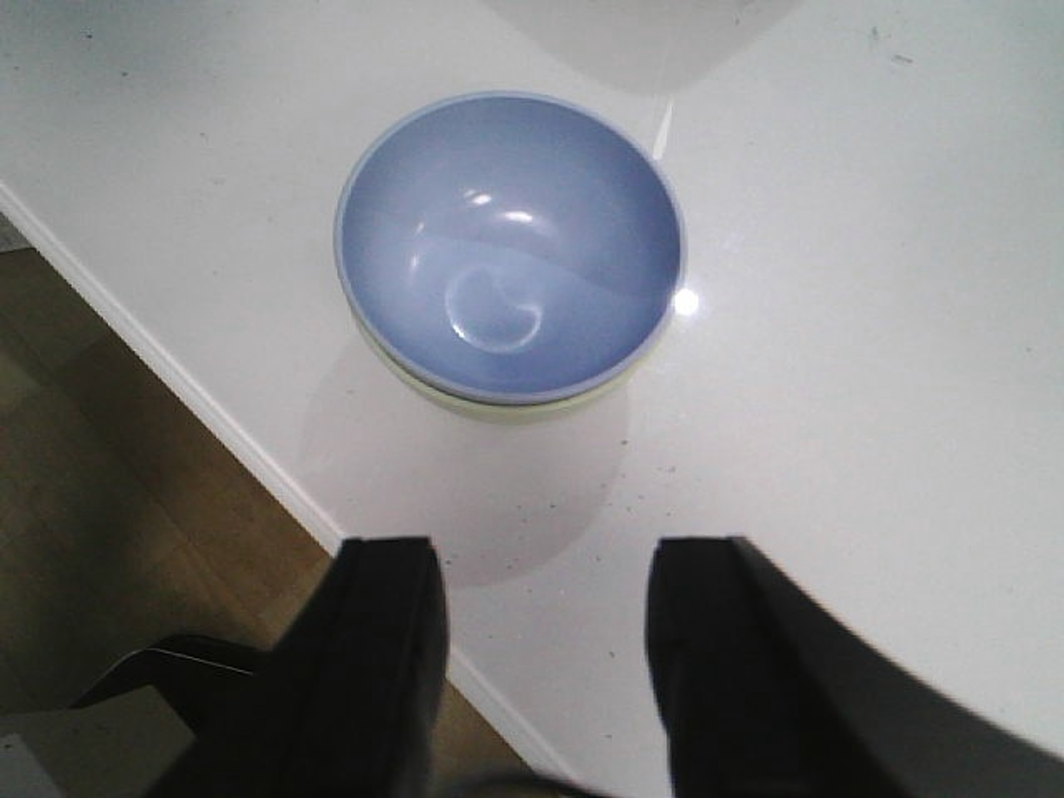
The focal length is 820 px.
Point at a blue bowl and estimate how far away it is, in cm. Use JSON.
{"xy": [507, 231], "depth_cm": 37.4}
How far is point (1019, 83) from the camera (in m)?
0.45
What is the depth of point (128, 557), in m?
1.06
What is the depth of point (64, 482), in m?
1.10
